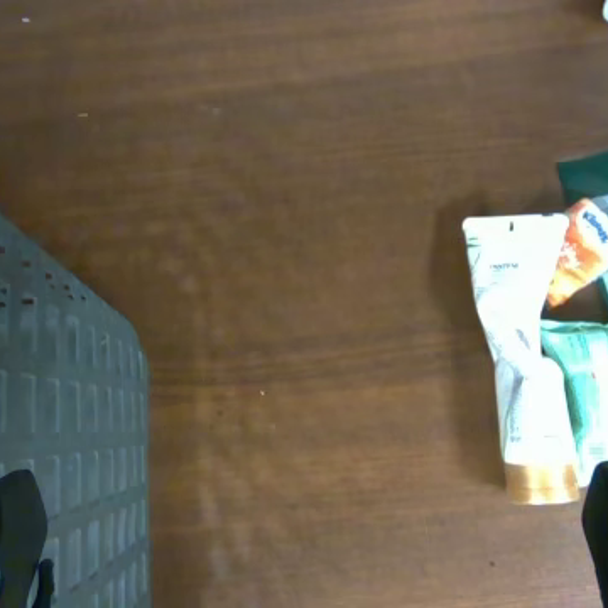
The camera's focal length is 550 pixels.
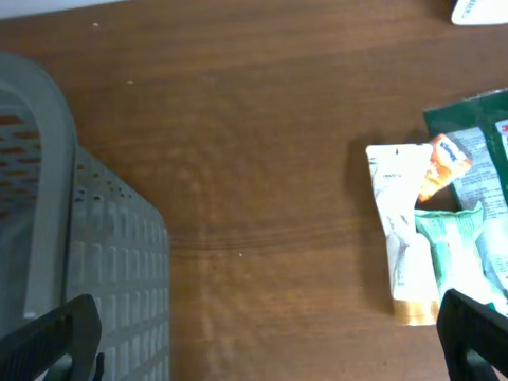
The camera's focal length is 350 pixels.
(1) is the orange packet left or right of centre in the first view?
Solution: right
